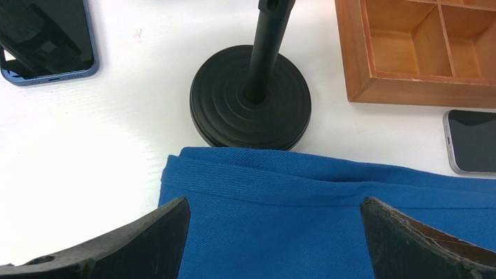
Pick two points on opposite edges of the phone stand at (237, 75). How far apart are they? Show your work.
True span ≈ 9.8 cm
Edges: (196, 75), (301, 75)
Apparent span = 301 - 196 = 105 px
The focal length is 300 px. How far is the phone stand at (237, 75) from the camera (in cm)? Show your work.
Depth = focal length * true span / apparent span = 300 * 9.8 / 105 = 28.0 cm
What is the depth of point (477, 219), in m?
0.260
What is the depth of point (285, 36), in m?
0.314
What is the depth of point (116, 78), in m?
0.267
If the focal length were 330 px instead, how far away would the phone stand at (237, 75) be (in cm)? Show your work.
Depth = focal length * true span / apparent span = 330 * 9.8 / 105 = 30.8 cm
